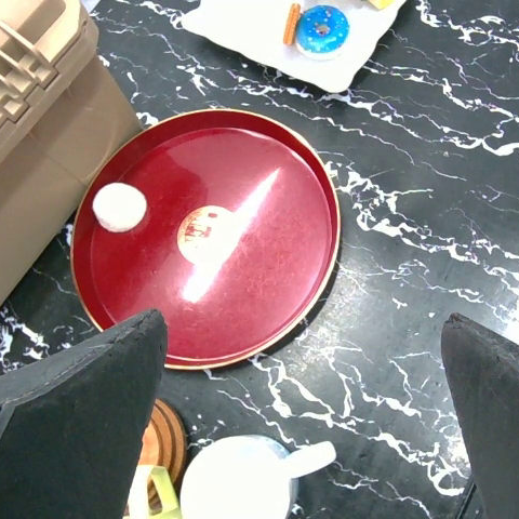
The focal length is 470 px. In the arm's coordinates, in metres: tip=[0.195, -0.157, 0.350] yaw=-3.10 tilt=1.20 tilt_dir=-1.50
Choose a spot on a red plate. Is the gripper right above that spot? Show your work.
Red plate: pixel (224, 258)
Going straight down, the gripper lands at: (334, 387)
Offset right in the picture ≈ -0.120 m
Offset up in the picture ≈ 0.139 m
Picture right, in the arm's axes = (cos(yaw), sin(yaw)) = (cos(-3.10), sin(-3.10)) = (-0.999, -0.042)
Picture up, in the arm's axes = (-sin(yaw), cos(yaw)) = (0.042, -0.999)
Move = offset right × picture right + offset up × picture up = -0.120 × (-0.999, -0.042) + 0.139 × (0.042, -0.999) = (0.126, -0.134) m
Goal = tip + move = (0.195, -0.157) + (0.126, -0.134) = (0.321, -0.291) m
Length of the move = √(0.126² + (-0.134)²) = 0.184 m
Lined up (within 0.02 m)? 0.184 ≥ 0.02, so no
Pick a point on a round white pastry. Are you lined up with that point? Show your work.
Round white pastry: pixel (118, 204)
Going straight down, the gripper lands at: (334, 387)
Offset right in the picture ≈ -0.241 m
Offset up in the picture ≈ 0.199 m
Picture right, in the arm's axes = (cos(yaw), sin(yaw)) = (cos(-3.10), sin(-3.10)) = (-0.999, -0.042)
Picture up, in the arm's axes = (-sin(yaw), cos(yaw)) = (0.042, -0.999)
Move = offset right × picture right + offset up × picture up = -0.241 × (-0.999, -0.042) + 0.199 × (0.042, -0.999) = (0.249, -0.189) m
Goal = tip + move = (0.195, -0.157) + (0.249, -0.189) = (0.444, -0.346) m
Length of the move = √(0.249² + (-0.189)²) = 0.313 m
Lined up (within 0.02 m)? 0.313 ≥ 0.02, so no
